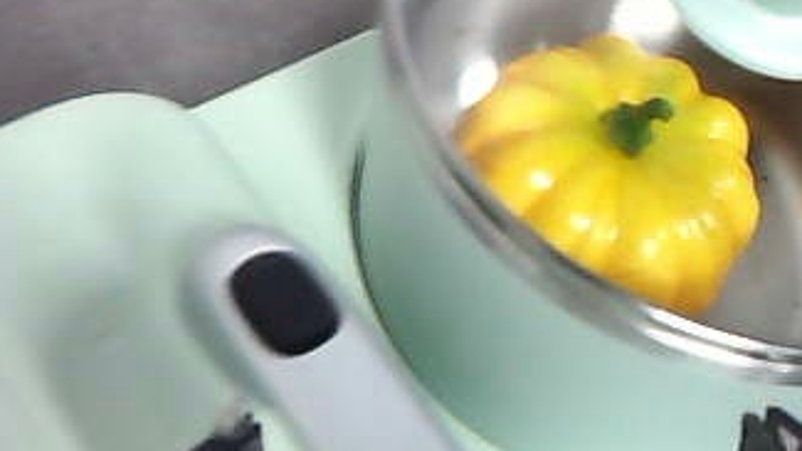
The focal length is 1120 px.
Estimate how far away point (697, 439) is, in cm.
24.9
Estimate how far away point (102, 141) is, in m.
0.267
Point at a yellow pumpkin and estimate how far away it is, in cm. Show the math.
Pixel: (615, 168)
Edges: (501, 71), (746, 246)
Size in the image = sqrt((746 - 501)**2 + (246 - 71)**2) = 301 px
True size ~ 7.5 cm
Distance = focal length * true size / size in the image = 1120 * 7.5 / 301 = 27.9 cm
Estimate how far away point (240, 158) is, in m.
0.312
